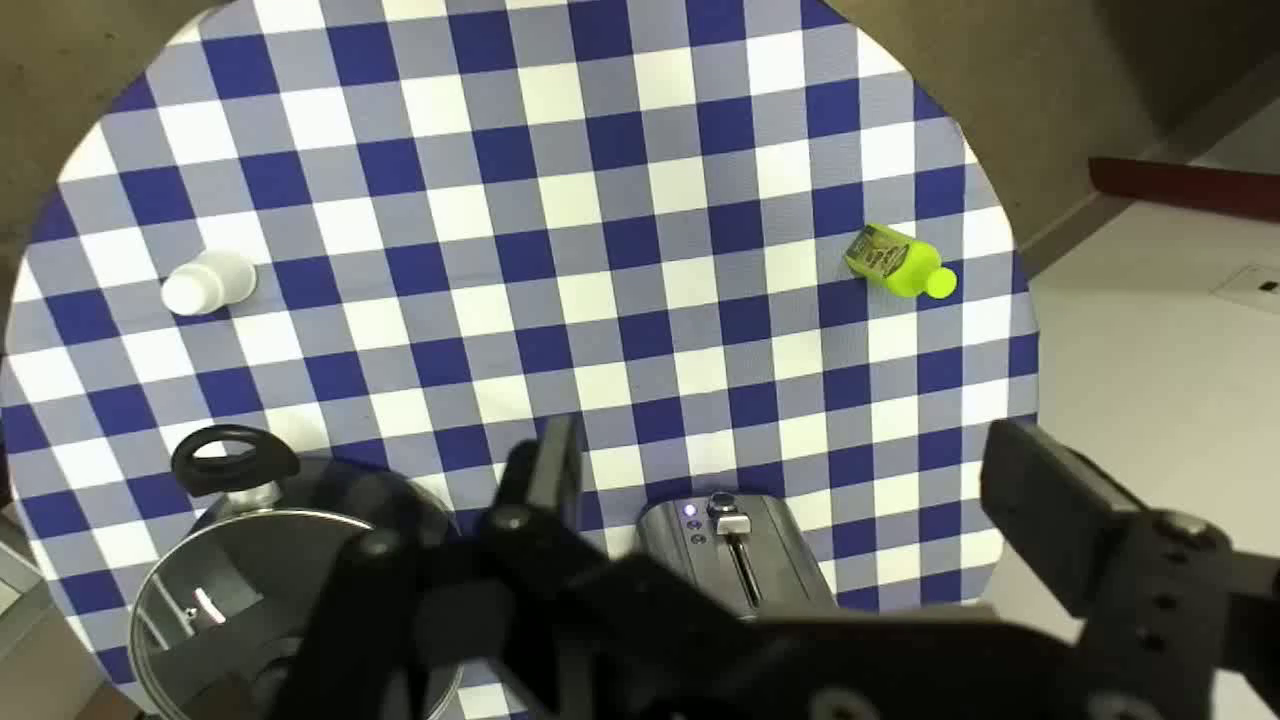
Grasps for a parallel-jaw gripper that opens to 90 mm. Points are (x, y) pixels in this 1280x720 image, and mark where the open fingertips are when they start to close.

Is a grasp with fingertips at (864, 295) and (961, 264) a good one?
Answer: Yes

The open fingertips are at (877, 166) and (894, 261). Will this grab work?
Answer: No

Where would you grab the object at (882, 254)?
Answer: [[903, 219], [919, 318]]

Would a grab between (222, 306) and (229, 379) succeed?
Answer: No

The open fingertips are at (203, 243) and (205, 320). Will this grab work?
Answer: Yes

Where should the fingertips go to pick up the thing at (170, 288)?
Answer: [[180, 235], [228, 331]]

